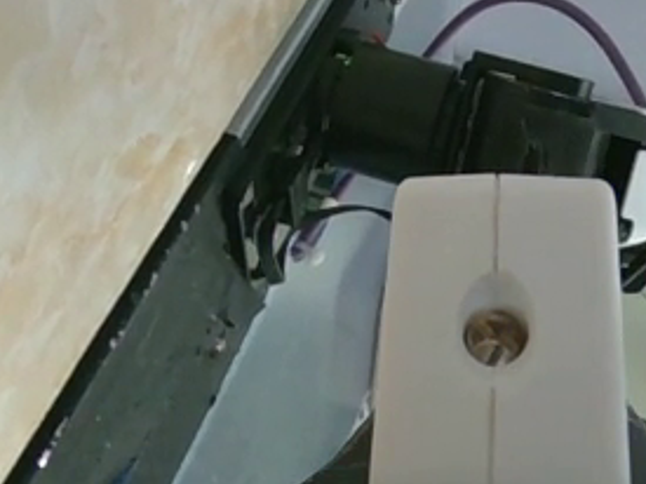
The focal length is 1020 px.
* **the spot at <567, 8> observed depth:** 76.7cm
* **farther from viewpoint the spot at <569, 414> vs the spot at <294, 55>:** the spot at <294, 55>
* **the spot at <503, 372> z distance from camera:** 8.3cm
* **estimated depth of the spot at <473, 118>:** 45.7cm
